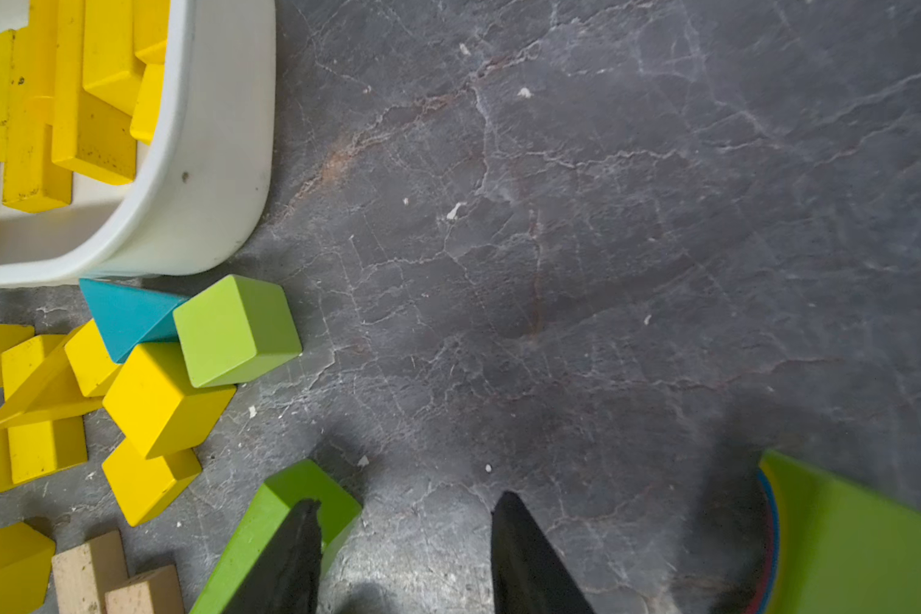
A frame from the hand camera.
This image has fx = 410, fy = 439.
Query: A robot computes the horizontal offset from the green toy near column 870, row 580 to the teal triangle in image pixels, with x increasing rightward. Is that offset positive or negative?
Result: negative
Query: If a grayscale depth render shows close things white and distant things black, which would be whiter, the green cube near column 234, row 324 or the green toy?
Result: the green toy
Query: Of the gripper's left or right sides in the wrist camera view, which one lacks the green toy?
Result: left
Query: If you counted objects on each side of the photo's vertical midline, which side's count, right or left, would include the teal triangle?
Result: left
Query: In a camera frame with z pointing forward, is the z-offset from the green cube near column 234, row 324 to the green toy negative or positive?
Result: negative
